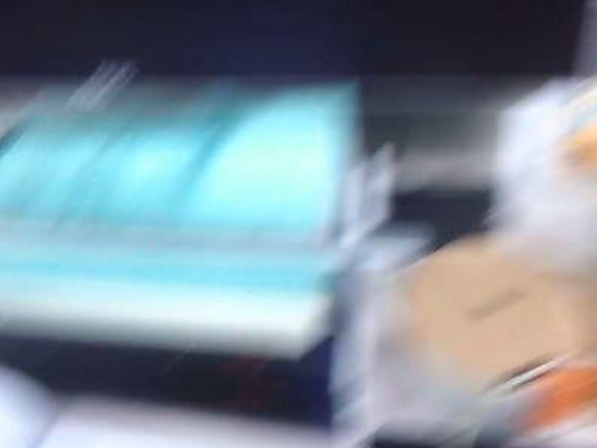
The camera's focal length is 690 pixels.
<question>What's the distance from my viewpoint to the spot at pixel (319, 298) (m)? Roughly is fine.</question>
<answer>0.40</answer>
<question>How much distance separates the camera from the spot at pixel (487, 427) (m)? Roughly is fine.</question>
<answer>0.40</answer>
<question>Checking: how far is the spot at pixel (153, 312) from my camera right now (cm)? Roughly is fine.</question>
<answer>42</answer>
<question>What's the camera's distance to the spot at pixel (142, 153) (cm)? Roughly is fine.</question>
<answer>48</answer>
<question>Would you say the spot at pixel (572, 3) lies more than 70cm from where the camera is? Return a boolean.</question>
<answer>false</answer>
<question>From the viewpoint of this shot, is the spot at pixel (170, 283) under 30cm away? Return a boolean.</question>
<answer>false</answer>
